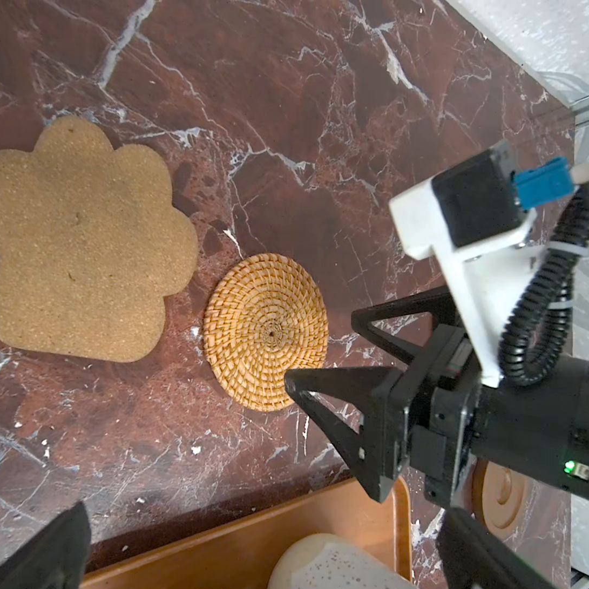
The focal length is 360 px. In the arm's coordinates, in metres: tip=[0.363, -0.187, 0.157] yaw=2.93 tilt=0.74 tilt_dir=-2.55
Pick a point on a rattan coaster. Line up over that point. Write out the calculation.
Rattan coaster: at (266, 326)
Going straight down, the gripper lands at: (127, 423)
Error right in the image ≈ 0.094 m
Error up in the image ≈ 0.055 m
Image right, in the arm's axes = (cos(yaw), sin(yaw)) = (cos(2.93), sin(2.93)) = (-0.978, 0.210)
Image up, in the arm's axes = (-sin(yaw), cos(yaw)) = (-0.210, -0.978)
Move = error right * image right + error up * image up = 0.094 * (-0.978, 0.210) + 0.055 * (-0.210, -0.978) = (-0.103, -0.034) m
Goal = tip + move = (0.363, -0.187) + (-0.103, -0.034) = (0.260, -0.221) m
Length of the move = sqrt((-0.103)^2 + (-0.034)^2) = 0.108 m
Lined up before the move (within 0.02 m)? 0.108 >= 0.02, so no
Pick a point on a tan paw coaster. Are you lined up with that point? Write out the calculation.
Tan paw coaster: at (68, 209)
Going straight down, the gripper lands at: (127, 423)
Error right in the image ≈ -0.034 m
Error up in the image ≈ 0.111 m
Image right, in the arm's axes = (cos(yaw), sin(yaw)) = (cos(2.93), sin(2.93)) = (-0.978, 0.210)
Image up, in the arm's axes = (-sin(yaw), cos(yaw)) = (-0.210, -0.978)
Move = error right * image right + error up * image up = -0.034 * (-0.978, 0.210) + 0.111 * (-0.210, -0.978) = (0.010, -0.116) m
Goal = tip + move = (0.363, -0.187) + (0.010, -0.116) = (0.373, -0.303) m
Length of the move = sqrt(0.010^2 + (-0.116)^2) = 0.116 m
Lined up (within 0.02 m)? 0.116 >= 0.02, so no
